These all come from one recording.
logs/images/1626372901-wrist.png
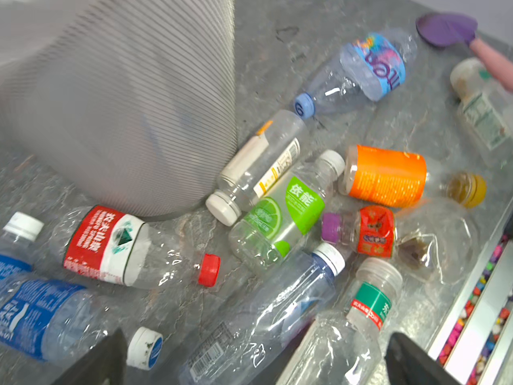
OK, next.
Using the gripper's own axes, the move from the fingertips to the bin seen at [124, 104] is 8 cm left, 6 cm up and 13 cm forward.
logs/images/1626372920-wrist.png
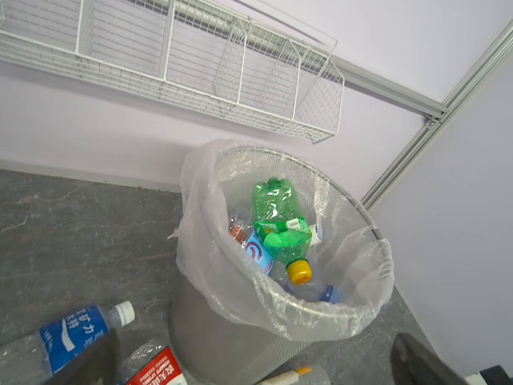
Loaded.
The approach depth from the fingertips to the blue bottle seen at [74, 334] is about 18 cm.
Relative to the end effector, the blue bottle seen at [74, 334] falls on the left.
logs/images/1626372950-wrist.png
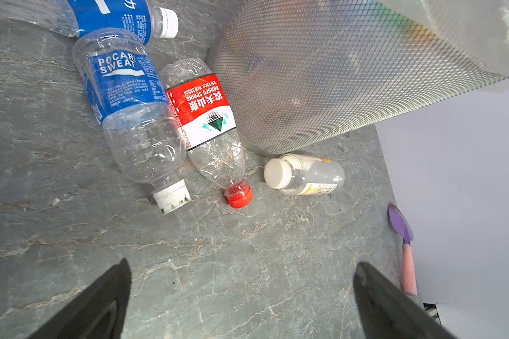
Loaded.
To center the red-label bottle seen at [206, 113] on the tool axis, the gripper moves 3 cm left and 1 cm up.
